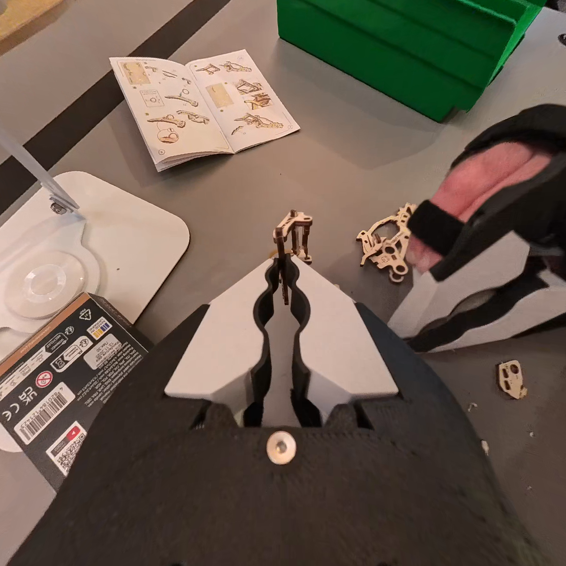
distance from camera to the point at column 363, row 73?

313 millimeters

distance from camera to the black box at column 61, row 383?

169 millimeters

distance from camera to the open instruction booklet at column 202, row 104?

292 millimeters

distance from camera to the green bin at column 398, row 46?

266 millimeters

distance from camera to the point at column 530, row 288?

133 millimeters

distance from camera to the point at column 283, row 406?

198 millimeters

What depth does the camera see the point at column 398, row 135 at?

298 millimeters

